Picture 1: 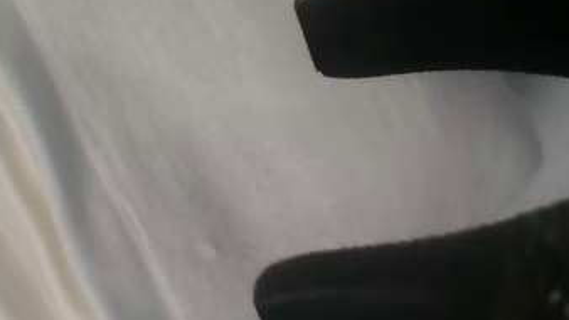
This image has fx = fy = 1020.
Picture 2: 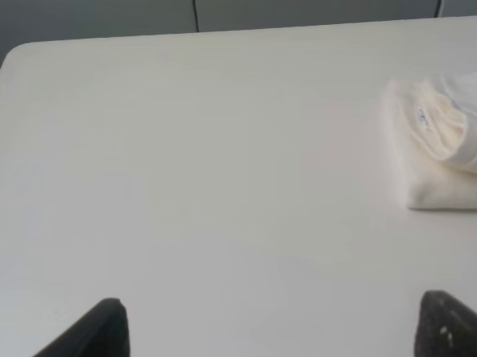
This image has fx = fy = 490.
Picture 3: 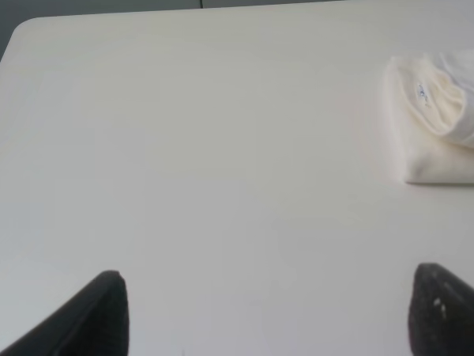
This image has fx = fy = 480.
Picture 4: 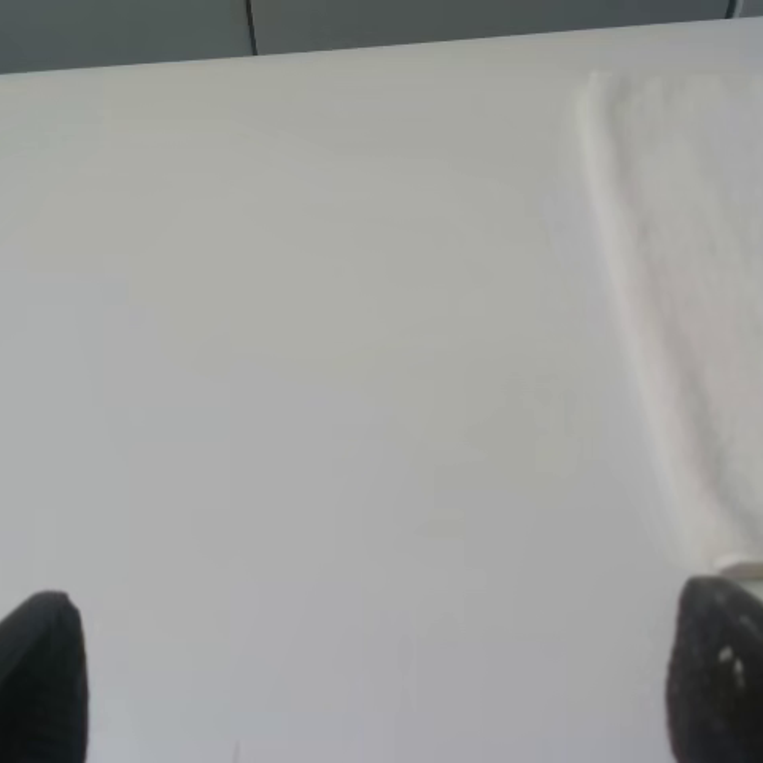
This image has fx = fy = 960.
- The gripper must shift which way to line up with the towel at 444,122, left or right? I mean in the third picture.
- right
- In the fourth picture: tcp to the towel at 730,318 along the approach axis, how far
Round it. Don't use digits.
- thirty-four centimetres
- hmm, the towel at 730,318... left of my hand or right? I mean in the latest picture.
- right
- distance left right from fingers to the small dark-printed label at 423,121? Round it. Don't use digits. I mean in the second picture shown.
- right: seventeen centimetres
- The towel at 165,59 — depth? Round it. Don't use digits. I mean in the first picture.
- twenty-nine centimetres
